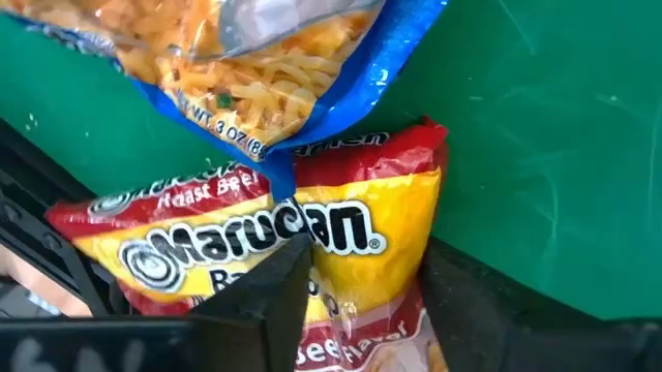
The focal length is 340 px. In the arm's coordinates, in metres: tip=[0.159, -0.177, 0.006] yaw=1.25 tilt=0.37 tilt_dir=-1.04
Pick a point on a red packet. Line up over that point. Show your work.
Red packet: pixel (341, 238)
Where the gripper would land: (364, 247)
Gap right in the image ≈ -0.004 m
Gap up in the image ≈ 0.016 m
Image right, in the arm's axes = (cos(yaw), sin(yaw)) = (cos(1.25), sin(1.25)) = (0.315, 0.949)
Image up, in the arm's axes = (-sin(yaw), cos(yaw)) = (-0.949, 0.315)
Move = gap right * image right + gap up * image up = -0.004 * (0.315, 0.949) + 0.016 * (-0.949, 0.315) = (-0.016, 0.001) m
Target = tip + move = (0.159, -0.177) + (-0.016, 0.001) = (0.143, -0.176) m
Distance to move = sqrt((-0.016)^2 + 0.001^2) = 0.016 m
Lined up before moving (within 0.02 m)? 0.016 < 0.02, so yes
